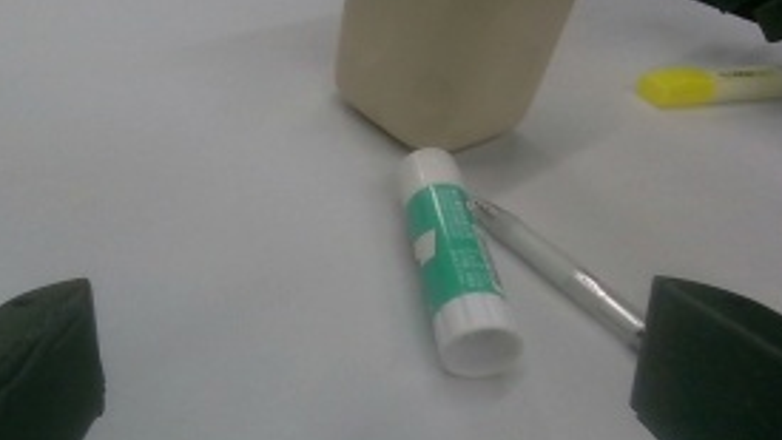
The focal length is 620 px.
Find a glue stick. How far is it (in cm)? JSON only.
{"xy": [476, 336], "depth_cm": 18.3}
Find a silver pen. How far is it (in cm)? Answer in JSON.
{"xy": [553, 262], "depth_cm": 23.3}
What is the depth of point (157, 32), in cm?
34.9
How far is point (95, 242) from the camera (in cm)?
22.0
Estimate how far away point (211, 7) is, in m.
0.38
